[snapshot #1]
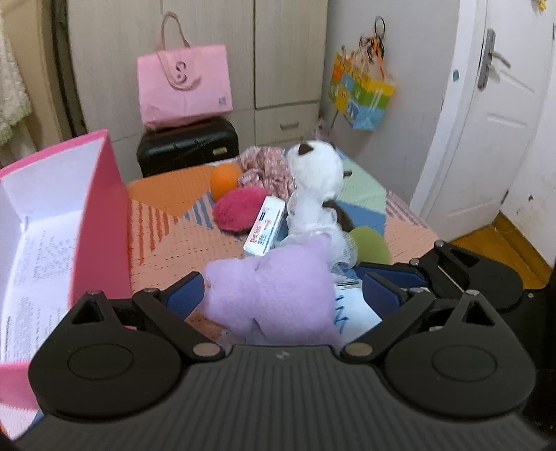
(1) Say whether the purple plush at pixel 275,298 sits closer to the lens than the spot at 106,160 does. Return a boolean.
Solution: True
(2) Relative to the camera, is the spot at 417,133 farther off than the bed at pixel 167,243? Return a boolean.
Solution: True
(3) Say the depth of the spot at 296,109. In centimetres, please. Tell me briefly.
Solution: 112.7 cm from the camera.
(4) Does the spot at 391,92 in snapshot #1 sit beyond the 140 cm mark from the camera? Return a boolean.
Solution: False
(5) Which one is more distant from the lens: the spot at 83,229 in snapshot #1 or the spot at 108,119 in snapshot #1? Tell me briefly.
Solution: The more distant is the spot at 108,119 in snapshot #1.
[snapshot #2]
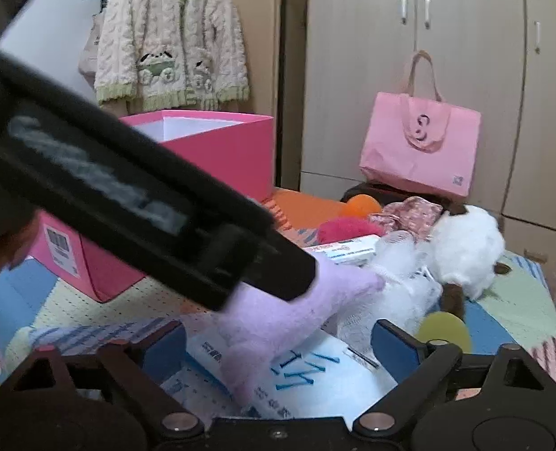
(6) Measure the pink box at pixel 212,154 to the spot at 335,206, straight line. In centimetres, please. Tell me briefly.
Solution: It's about 18.7 cm.
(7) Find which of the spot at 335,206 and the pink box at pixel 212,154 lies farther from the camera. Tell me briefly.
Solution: The spot at 335,206 is the more distant one.
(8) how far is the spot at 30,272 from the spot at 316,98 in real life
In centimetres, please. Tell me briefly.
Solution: Approximately 96.0 cm.
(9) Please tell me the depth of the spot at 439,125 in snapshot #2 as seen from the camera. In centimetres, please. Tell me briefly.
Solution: I'd estimate 80.1 cm.
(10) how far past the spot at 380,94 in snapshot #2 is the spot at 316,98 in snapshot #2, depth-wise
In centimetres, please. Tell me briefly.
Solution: By about 13.5 cm.
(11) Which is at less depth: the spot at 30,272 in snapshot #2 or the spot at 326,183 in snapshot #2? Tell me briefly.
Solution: The spot at 30,272 in snapshot #2.
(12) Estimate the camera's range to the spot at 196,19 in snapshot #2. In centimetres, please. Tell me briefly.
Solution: I'd estimate 95.0 cm.
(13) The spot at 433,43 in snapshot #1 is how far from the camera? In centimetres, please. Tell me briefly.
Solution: The depth is 52.5 cm.
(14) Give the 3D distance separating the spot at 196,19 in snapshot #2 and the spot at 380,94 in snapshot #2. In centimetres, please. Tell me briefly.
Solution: It's about 65.3 cm.
